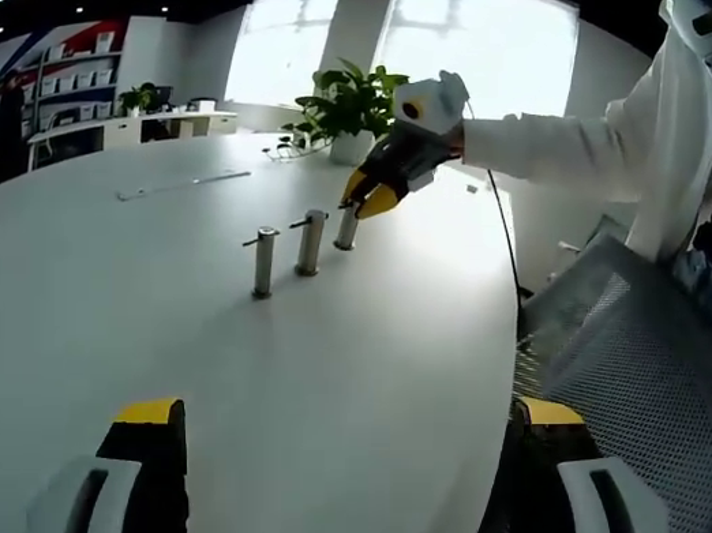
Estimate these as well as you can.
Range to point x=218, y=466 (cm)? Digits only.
11.4
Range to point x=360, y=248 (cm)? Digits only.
38.1
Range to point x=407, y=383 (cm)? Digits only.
20.2
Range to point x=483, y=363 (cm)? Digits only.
24.0
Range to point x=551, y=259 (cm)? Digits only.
205.7
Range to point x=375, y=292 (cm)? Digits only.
29.9
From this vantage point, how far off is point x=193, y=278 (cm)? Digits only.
24.1
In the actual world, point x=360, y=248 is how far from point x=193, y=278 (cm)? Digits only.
21.5
